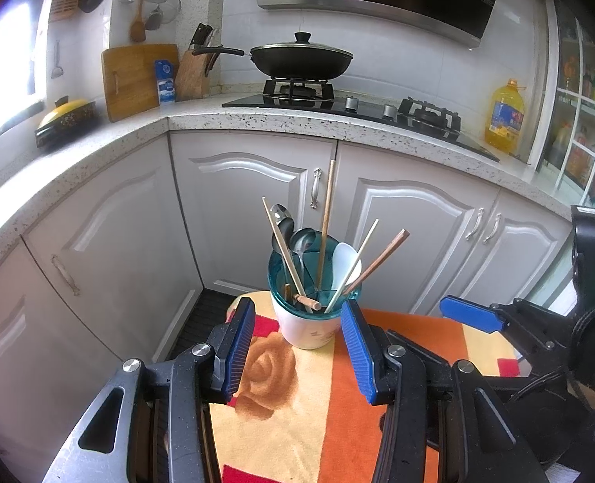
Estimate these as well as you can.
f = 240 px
- how much further back is the knife block located at column 191, row 74 compared to the white flowered cup located at column 306, row 331
A rough figure will do.
- 42 centimeters
- How far does the camera sit from the cutting board located at column 134, row 78? A rough figure will do.
- 56 centimeters
- closest to cam between the teal inner cup located at column 279, row 272 and the wok located at column 301, row 63?
- The teal inner cup
- Looking at this photo, what's the depth of the white spoon located at column 346, row 262? A rough figure will do.
- 32 centimeters
- Estimate depth: the speckled counter located at column 261, row 119. A rough figure will do.
- 47 centimeters
- How far does the small cloth-covered table located at column 301, row 415 lie from the point of view of this shot? A rough figure will do.
- 26 centimeters
- In terms of distance from the camera, by what margin does the spot at column 492, row 173 exceed the spot at column 327, row 292? A rough figure will do.
- 9 centimeters
- Can you tell how far the spot at column 124, row 295 is from the camera? A rough figure will do.
- 49 centimeters
